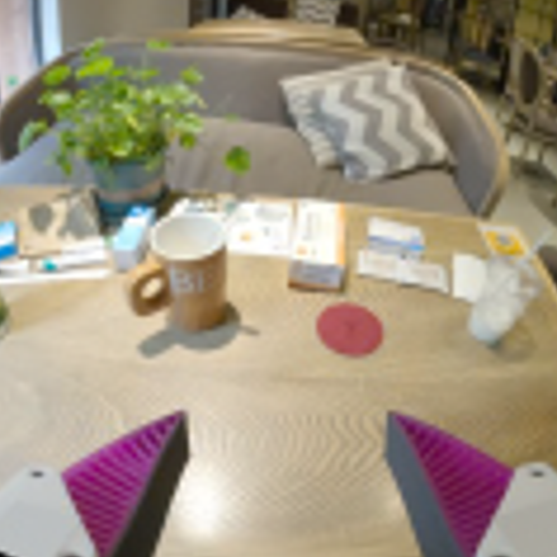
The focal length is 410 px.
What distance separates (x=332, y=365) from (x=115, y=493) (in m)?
0.42

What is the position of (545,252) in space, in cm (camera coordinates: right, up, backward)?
(69.3, 6.1, -91.1)

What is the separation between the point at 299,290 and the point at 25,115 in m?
1.35

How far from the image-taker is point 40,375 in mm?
445

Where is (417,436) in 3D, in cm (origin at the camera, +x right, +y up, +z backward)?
(4.6, -5.3, -12.5)

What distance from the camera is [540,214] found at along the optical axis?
7.588 ft

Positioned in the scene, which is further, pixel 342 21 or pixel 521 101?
pixel 342 21

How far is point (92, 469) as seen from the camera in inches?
3.98

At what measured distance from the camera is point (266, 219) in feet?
2.35

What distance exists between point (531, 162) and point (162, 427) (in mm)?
3724

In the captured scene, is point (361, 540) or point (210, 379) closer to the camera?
point (361, 540)

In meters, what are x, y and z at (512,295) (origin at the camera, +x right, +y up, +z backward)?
(0.301, -0.024, -0.472)

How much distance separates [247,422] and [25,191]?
2.261ft

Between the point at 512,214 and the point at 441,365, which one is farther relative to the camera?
the point at 512,214

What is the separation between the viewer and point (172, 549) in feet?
1.04

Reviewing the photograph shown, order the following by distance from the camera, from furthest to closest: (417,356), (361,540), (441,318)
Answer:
(441,318) > (417,356) > (361,540)

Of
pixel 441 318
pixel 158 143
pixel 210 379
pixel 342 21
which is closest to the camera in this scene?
pixel 210 379

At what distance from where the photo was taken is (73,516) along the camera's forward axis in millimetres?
76

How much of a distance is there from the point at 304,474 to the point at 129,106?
0.55 metres

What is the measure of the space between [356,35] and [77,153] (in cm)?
263.3

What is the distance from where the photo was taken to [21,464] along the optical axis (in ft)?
1.16

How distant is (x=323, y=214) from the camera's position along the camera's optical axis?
0.65 m

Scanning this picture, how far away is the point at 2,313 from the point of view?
0.48 m
